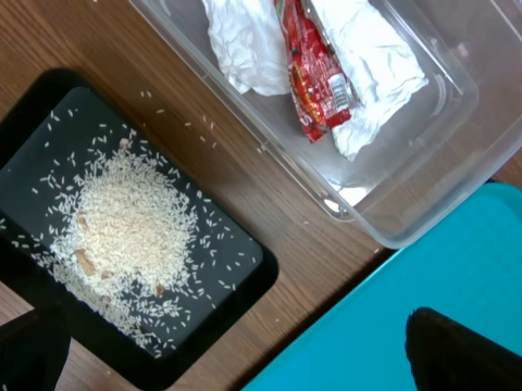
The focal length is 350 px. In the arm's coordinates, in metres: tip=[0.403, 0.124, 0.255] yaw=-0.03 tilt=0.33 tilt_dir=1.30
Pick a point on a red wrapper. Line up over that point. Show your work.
Red wrapper: pixel (318, 77)
Where the gripper would land: (218, 193)
Offset right in the picture ≈ 0.088 m
Offset up in the picture ≈ 0.109 m
Picture right, in the arm's axes = (cos(yaw), sin(yaw)) = (cos(-0.03), sin(-0.03)) = (1.000, -0.030)
Picture up, in the arm's axes = (-sin(yaw), cos(yaw)) = (0.030, 1.000)
Move = offset right × picture right + offset up × picture up = 0.088 × (1.000, -0.030) + 0.109 × (0.030, 1.000) = (0.091, 0.106) m
Target = tip + move = (0.403, 0.124) + (0.091, 0.106) = (0.494, 0.230) m
Distance to move = √(0.091² + 0.106²) = 0.140 m
Lined up already (within 0.02 m)? 0.140 ≥ 0.02, so no
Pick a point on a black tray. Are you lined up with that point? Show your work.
Black tray: pixel (59, 113)
Where the gripper would land: (218, 193)
Offset right in the picture ≈ -0.149 m
Offset up in the picture ≈ 0.078 m
Picture right, in the arm's axes = (cos(yaw), sin(yaw)) = (cos(-0.03), sin(-0.03)) = (1.000, -0.030)
Picture up, in the arm's axes = (-sin(yaw), cos(yaw)) = (0.030, 1.000)
Move = offset right × picture right + offset up × picture up = -0.149 × (1.000, -0.030) + 0.078 × (0.030, 1.000) = (-0.147, 0.082) m
Target = tip + move = (0.403, 0.124) + (-0.147, 0.082) = (0.256, 0.206) m
Distance to move = √((-0.147)² + 0.082²) = 0.168 m
Lined up (within 0.02 m)? 0.168 ≥ 0.02, so no
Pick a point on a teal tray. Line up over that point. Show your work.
Teal tray: pixel (492, 270)
Where the gripper would land: (218, 193)
Offset right in the picture ≈ 0.299 m
Offset up in the picture ≈ -0.084 m
Picture right, in the arm's axes = (cos(yaw), sin(yaw)) = (cos(-0.03), sin(-0.03)) = (1.000, -0.030)
Picture up, in the arm's axes = (-sin(yaw), cos(yaw)) = (0.030, 1.000)
Move = offset right × picture right + offset up × picture up = 0.299 × (1.000, -0.030) + (-0.084) × (0.030, 1.000) = (0.296, -0.093) m
Target = tip + move = (0.403, 0.124) + (0.296, -0.093) = (0.699, 0.031) m
Distance to move = √(0.296² + (-0.093)²) = 0.310 m
Lined up already (within 0.02 m)? 0.310 ≥ 0.02, so no
